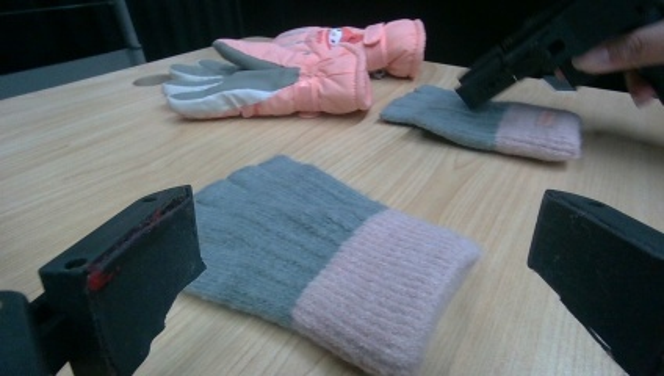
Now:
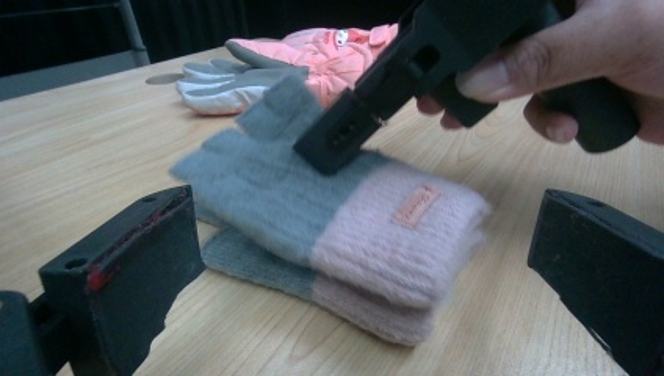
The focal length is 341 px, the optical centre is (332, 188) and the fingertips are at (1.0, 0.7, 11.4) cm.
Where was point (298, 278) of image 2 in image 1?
[277, 305]
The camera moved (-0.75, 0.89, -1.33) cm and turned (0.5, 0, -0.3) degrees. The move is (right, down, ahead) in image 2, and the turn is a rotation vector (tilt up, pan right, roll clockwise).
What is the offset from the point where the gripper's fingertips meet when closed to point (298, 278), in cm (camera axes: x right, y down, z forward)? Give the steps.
Same point in image 1: (277, 305)
Lens distortion: small
With the camera's turn undone = (277, 305) rotated by (-0.5, 0, 0.3) degrees = (276, 308)
Parallax in y = 308 - 278 = 30 px
Pixels from centre = 308 - 188 = 120 px
Depth = (focal length * move down - pixels from centre * move ahead) / parallax = (341 * 0.89 - 120 * (-1.33)) / 30 = (303.49 - (-159.6)) / 30 = 463.09 / 30 = 15.4 cm
Right of the camera = (x - centre x) * depth / focal length = (298 - 332) * 15.4 / 341 = -1.5 cm
Down from the camera = (y - centre y) * depth / focal length = (278 - 188) * 15.4 / 341 = 4.1 cm
From the fingertips = (right, down, depth) - fingertips = (-1.5, 4.1, 15.4) - (1.0, 0.7, 11.4) = (-2.5, 3.4, 4.0) cm
Between the fingers? no
